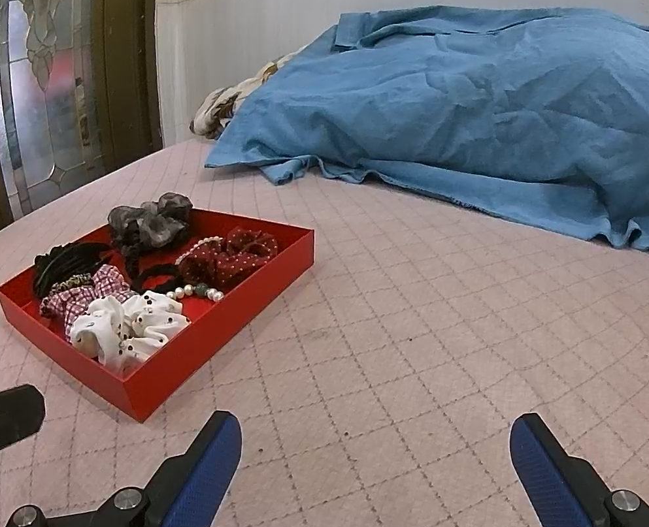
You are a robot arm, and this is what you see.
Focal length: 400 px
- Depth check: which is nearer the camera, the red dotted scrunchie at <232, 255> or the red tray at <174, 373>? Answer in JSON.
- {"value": "red tray"}
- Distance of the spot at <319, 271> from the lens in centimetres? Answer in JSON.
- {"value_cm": 37.8}
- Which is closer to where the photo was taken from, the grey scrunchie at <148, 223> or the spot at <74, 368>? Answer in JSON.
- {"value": "spot at <74, 368>"}
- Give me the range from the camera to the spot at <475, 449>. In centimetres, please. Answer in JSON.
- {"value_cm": 19.4}
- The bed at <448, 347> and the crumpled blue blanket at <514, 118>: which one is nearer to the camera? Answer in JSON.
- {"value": "bed"}
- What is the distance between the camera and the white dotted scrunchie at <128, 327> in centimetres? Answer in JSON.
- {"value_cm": 25.0}
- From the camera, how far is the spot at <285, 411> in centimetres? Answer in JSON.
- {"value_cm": 22.7}
